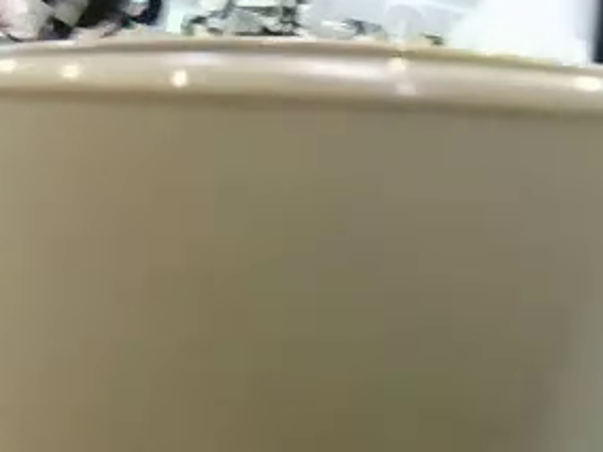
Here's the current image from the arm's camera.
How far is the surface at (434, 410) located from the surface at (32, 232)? Somewhere around 3.4 centimeters.
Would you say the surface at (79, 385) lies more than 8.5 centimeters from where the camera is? Nope
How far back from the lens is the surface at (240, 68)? The surface at (240, 68) sits about 5.2 centimeters away.
